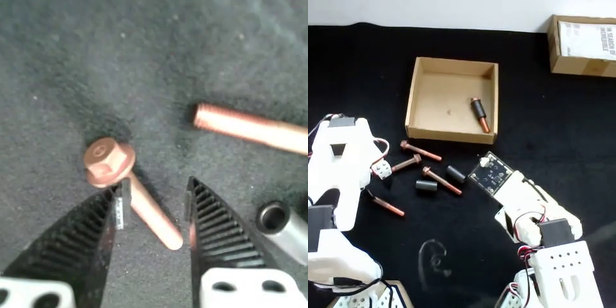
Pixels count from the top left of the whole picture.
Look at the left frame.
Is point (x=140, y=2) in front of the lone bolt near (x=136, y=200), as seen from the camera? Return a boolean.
true

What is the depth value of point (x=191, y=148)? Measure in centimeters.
Maybe 12.0 centimeters.

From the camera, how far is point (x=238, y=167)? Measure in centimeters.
It's 12.3 centimeters away.

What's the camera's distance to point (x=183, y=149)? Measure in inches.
Looks like 4.8 inches.

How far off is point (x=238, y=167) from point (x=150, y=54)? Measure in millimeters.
That's roughly 57 millimeters.

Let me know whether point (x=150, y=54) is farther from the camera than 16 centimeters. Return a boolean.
false

